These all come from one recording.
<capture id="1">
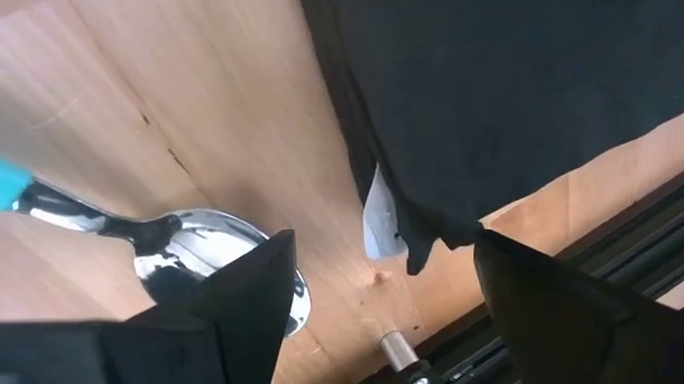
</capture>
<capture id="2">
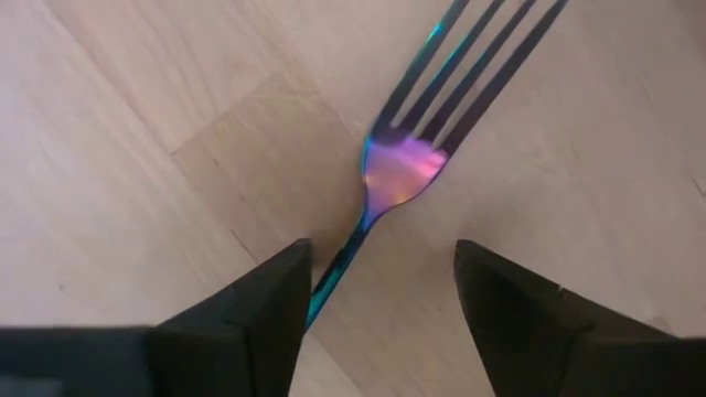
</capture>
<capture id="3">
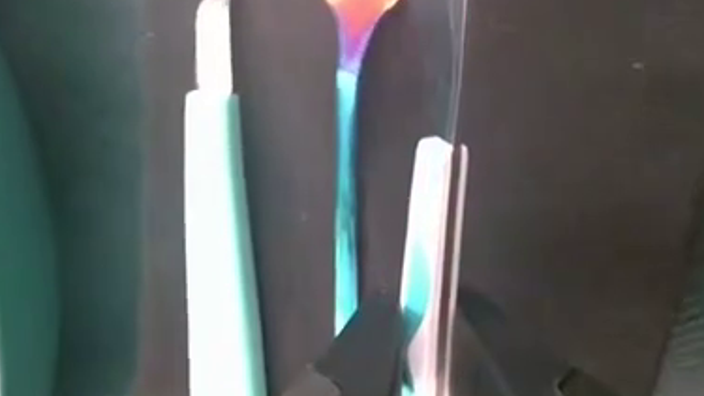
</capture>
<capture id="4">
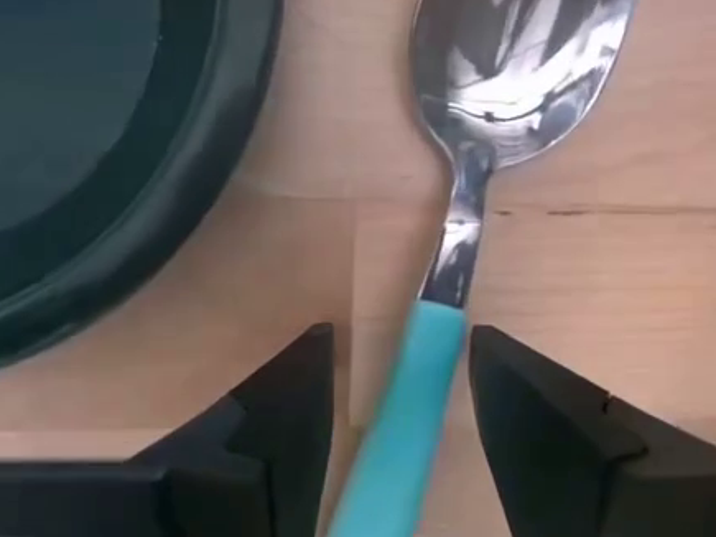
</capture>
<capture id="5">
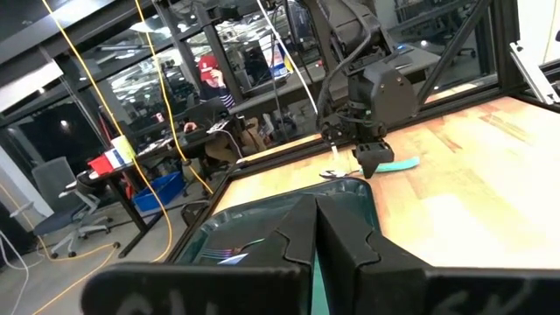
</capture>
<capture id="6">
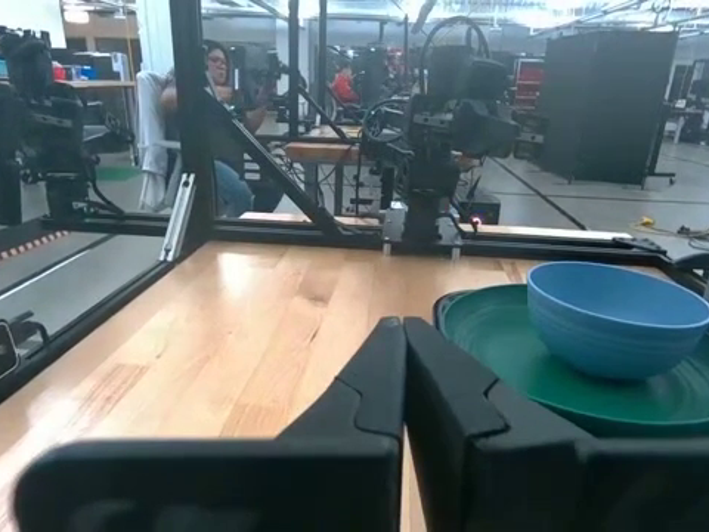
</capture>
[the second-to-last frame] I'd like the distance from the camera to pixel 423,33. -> It's 337.8 centimeters away.
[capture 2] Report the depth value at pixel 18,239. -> Maybe 10.2 centimeters.
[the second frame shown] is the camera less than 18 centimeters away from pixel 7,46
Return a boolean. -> true
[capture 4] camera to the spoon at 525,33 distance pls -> Looks like 9.8 centimeters.
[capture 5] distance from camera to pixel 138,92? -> The depth is 357.8 centimeters.
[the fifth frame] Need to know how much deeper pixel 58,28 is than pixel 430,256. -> Looks like 283.8 centimeters.
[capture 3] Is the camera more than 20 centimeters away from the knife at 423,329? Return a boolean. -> false
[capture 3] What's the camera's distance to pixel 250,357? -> Maybe 14.3 centimeters.
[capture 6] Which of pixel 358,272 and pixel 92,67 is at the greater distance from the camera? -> Pixel 92,67 is deeper.
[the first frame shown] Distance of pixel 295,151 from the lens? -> The depth is 11.3 centimeters.
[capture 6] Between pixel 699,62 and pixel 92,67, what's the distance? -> roughly 545.6 centimeters
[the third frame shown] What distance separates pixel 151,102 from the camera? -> About 15.3 centimeters.
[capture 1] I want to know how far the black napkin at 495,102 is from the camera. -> Roughly 12.4 centimeters.
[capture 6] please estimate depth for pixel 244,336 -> 48.8 centimeters or so.
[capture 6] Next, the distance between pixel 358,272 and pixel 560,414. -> Estimated: 37.7 centimeters.
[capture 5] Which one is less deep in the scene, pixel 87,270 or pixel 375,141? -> Pixel 375,141 is nearer.
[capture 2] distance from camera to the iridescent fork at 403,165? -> Roughly 9.9 centimeters from the viewpoint.
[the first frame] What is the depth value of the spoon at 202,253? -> Looks like 10.5 centimeters.
